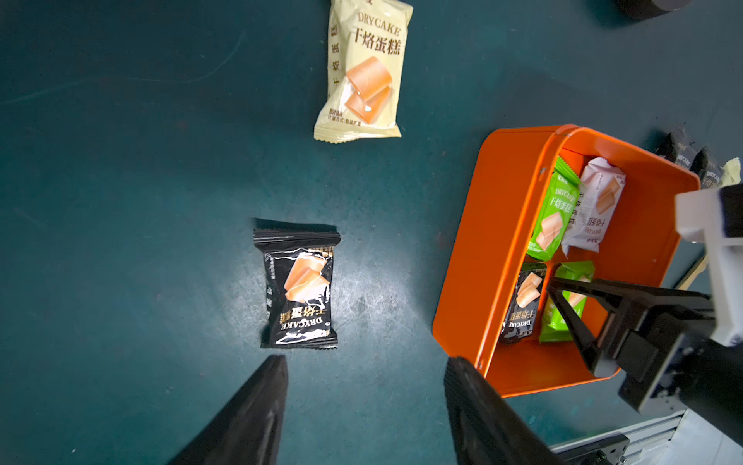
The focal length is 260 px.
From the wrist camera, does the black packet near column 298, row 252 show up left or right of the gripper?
Left for the black packet near column 298, row 252.
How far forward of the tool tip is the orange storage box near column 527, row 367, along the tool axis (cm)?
I'd say 9.1 cm.
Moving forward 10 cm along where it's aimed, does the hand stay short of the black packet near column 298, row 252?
Nope
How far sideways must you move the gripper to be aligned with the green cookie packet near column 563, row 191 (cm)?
16.5 cm to the right, more or less.
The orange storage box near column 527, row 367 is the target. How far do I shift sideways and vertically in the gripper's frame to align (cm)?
The alignment correction needed for the orange storage box near column 527, row 367 in the tool frame is 14.1 cm to the right and 12.0 cm down.
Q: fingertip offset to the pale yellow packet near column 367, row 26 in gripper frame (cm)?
Move 0.0 cm to the left, 11.4 cm up and 10.4 cm forward.
